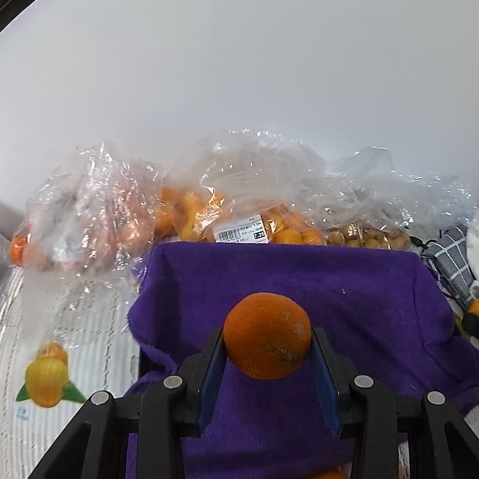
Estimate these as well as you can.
| the dark orange mandarin seen at 267,330_width | 39 millimetres |
| further back: the purple towel seen at 380,307 or the dark orange mandarin seen at 267,330 | The purple towel |
